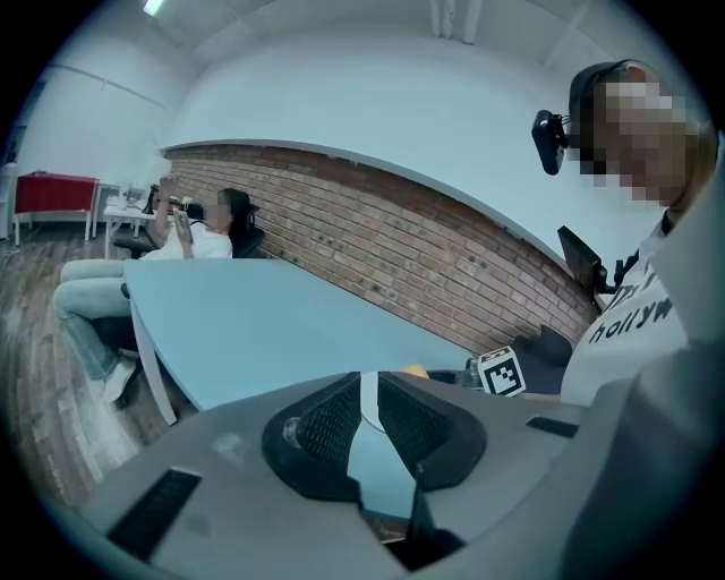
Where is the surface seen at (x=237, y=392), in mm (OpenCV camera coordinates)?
(-192, 153, 196)

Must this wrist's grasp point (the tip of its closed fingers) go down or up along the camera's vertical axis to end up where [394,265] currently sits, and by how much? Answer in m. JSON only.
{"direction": "up", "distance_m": 0.182}

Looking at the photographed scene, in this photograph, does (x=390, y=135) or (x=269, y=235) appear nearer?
(x=390, y=135)

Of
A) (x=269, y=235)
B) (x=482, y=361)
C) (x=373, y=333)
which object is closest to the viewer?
(x=482, y=361)

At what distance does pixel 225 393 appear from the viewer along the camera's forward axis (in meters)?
0.18

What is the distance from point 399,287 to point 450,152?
2.355 feet

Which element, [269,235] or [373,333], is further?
[269,235]

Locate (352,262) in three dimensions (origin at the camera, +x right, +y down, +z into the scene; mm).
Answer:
(-74, -153, 925)

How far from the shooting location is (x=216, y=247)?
2.115ft

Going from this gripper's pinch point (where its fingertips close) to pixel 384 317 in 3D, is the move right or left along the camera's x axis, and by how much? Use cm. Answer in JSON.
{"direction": "right", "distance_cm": 7.9}

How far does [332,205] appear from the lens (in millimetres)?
900

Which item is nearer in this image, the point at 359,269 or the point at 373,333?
the point at 373,333

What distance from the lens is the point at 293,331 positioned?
1.343ft

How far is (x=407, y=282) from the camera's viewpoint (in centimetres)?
88.7

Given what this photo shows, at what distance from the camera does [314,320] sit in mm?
510

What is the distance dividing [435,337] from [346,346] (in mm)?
593

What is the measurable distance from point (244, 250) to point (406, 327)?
35.54 inches

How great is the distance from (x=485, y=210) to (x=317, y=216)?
0.88m

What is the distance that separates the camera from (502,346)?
822mm

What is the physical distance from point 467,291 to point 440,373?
65.0cm

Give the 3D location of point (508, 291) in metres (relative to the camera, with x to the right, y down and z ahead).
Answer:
(0.779, 0.009, 0.785)

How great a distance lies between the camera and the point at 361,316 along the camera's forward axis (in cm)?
70.5

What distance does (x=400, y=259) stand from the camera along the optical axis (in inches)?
34.56

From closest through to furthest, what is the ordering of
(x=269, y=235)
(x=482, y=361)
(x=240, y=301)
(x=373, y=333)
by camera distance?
(x=482, y=361) < (x=240, y=301) < (x=373, y=333) < (x=269, y=235)

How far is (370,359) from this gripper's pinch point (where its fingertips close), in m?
0.35

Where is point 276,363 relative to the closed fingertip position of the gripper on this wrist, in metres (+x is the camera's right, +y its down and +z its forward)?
(-0.179, 0.086, 0.181)

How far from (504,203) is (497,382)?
2.631 feet
